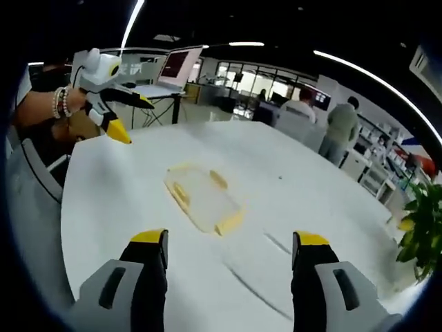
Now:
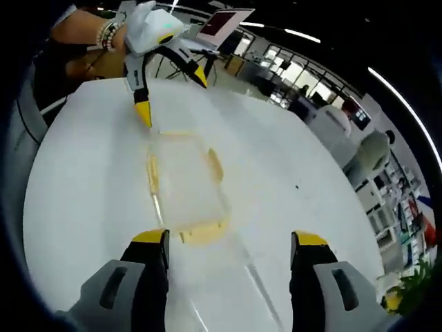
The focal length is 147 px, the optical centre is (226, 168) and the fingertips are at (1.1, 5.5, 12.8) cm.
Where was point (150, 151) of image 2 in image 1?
[169, 183]
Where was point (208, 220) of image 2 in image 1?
[228, 218]
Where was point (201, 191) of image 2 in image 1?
[216, 200]
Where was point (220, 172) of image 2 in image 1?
[224, 183]
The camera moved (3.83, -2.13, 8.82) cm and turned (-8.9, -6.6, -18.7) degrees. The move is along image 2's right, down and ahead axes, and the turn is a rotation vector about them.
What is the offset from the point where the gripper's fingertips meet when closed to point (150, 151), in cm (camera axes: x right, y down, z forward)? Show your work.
Match in image 1: (169, 183)
Lens distortion: too large to triangulate
Depth by eye ≈ 22.5 cm
Right of the camera ≈ -13.0 cm
Down from the camera ≈ -2.8 cm
Offset = (right, down, depth) − fingertips = (-13.0, -2.8, 22.5) − (1.1, 5.5, 12.8) = (-14.1, -8.3, 9.7) cm
Between the fingers? no
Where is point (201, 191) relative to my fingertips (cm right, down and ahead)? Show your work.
Match in image 1: (216, 200)
Lens distortion: small
Without the rotation = (216, 200) rotated by (8.9, 6.6, 18.7) degrees = (227, 175)
Parallax in x = 227 − 201 = 26 px
Pixels from centre = 227 − 226 = 1 px
Depth = (focal length × move right − pixels from centre × move ahead) / parallax = (147 × 3.83 − 1 × 8.82) / 26 = (563.01 − 8.82) / 26 = 554.19 / 26 = 21.3 cm
Right of the camera ≈ -3.8 cm
Down from the camera ≈ 3.5 cm
Offset = (right, down, depth) − fingertips = (-3.8, 3.5, 21.3) − (1.1, 5.5, 12.8) = (-4.9, -2.0, 8.5) cm
Between the fingers? no
